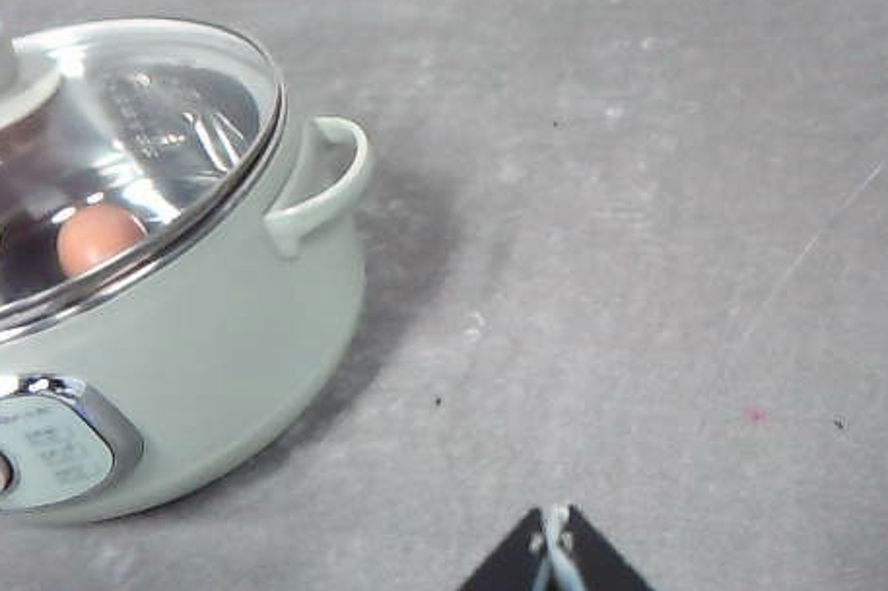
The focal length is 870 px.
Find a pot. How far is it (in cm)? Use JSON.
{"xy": [152, 354], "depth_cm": 35.0}
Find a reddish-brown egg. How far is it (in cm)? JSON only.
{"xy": [102, 242], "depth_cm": 42.4}
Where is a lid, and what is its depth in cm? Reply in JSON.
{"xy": [102, 152], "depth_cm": 47.6}
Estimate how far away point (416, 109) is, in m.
0.61
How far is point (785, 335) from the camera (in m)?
0.44
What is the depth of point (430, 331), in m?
0.48
